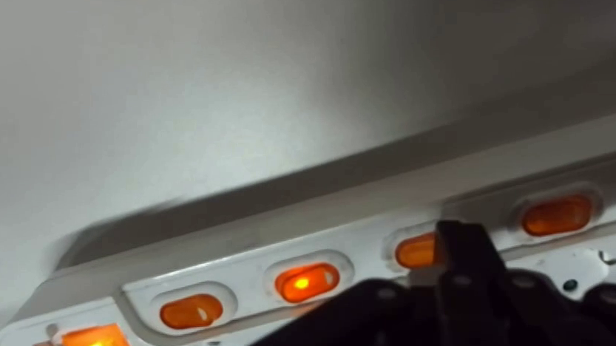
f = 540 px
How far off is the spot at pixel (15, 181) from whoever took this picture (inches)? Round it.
The camera is 8 inches from the spot at pixel (15, 181).
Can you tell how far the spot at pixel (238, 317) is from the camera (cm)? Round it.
It's about 19 centimeters away.
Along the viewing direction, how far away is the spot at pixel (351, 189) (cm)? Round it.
Roughly 20 centimeters from the viewpoint.
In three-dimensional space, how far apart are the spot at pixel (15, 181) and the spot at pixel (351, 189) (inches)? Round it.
It comes to 5 inches.
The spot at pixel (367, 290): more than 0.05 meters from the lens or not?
Yes.
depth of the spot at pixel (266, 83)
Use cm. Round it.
19 centimeters or so.
